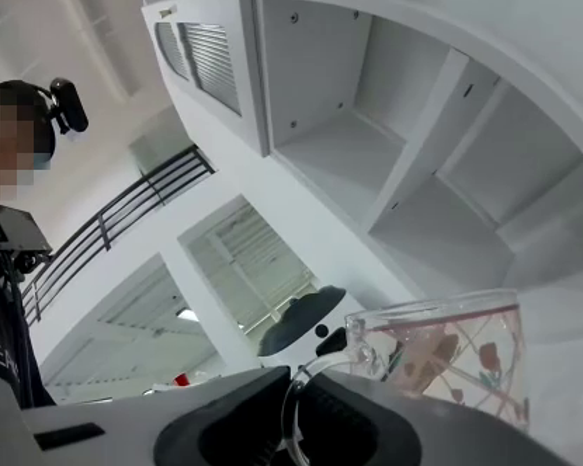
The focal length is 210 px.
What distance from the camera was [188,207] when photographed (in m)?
2.12

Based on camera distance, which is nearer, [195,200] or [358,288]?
[358,288]

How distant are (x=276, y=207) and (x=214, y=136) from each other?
2.727ft

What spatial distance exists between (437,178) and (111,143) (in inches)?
177.38

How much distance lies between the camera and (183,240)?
205.1 centimetres

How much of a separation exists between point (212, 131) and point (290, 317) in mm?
1507

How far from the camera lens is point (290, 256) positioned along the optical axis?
4.63 metres

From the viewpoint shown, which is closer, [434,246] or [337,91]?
[434,246]

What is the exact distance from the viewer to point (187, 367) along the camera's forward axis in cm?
487.5

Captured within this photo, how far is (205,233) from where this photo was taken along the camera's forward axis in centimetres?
223.7

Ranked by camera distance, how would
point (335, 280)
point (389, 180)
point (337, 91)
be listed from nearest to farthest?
point (389, 180), point (337, 91), point (335, 280)

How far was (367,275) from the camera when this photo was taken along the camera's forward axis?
0.95 m

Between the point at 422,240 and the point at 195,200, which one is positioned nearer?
the point at 422,240

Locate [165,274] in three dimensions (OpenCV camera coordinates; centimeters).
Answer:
(-162.4, 49.5, 246.2)

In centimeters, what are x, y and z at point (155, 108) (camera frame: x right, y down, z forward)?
(-234.9, -223.6, 317.5)

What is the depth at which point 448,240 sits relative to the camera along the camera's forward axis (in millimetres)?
323

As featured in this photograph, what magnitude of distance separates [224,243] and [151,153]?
2.07 meters

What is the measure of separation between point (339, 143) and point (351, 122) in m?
0.09

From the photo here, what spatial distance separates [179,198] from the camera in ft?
7.15

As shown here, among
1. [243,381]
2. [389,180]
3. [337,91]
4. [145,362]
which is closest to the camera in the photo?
[243,381]

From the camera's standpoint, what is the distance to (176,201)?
2163 mm

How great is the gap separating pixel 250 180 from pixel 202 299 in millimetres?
1057

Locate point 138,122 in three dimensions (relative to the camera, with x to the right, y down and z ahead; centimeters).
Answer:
(-261.2, -197.9, 309.5)
